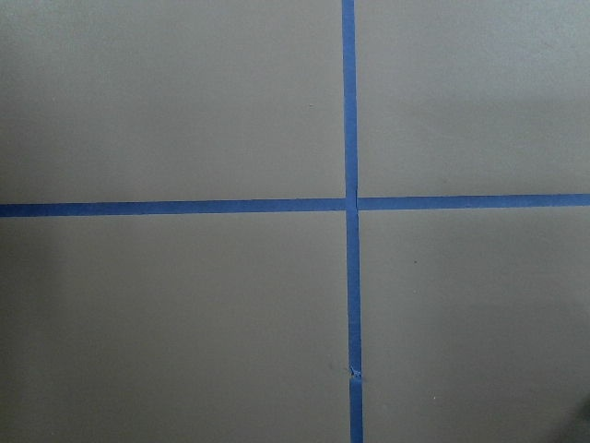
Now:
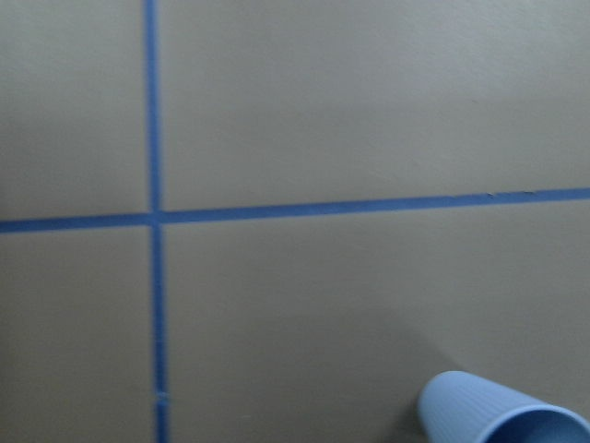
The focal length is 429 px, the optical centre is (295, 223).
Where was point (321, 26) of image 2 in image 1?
[519, 15]
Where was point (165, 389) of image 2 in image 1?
[359, 369]
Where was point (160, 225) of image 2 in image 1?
[357, 211]
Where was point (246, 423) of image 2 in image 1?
[434, 404]
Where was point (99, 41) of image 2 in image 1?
[300, 26]
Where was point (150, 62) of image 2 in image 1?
[350, 49]
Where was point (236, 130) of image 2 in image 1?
[432, 119]
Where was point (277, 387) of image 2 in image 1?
[464, 371]
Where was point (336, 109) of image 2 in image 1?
[532, 100]
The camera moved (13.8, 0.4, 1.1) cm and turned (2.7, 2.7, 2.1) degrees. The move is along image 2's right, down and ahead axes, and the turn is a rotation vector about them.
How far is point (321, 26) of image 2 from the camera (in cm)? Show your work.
Same point in image 1: (519, 15)
Lens distortion: small
With the camera's turn undone = (519, 15) rotated by (-2.7, -2.7, -2.1) degrees = (482, 36)
Parallax in x = 482 - 321 = 161 px
Pixels from centre = 482 - 295 = 187 px
Depth = (focal length * move right - pixels from centre * move ahead) / parallax = (429 * 13.8 - 187 * 1.1) / 161 = (5920.2 - 205.7) / 161 = 5714.5 / 161 = 35.5 cm
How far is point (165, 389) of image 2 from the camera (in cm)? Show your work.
Same point in image 1: (359, 369)
Lens distortion: small
With the camera's turn undone = (359, 369) rotated by (-2.7, -2.7, -2.1) degrees = (345, 389)
Parallax in x = 345 - 165 = 180 px
Pixels from centre = 345 - 295 = 50 px
Depth = (focal length * move right - pixels from centre * move ahead) / parallax = (429 * 13.8 - 50 * 1.1) / 180 = (5920.2 - 55) / 180 = 5865.2 / 180 = 32.6 cm
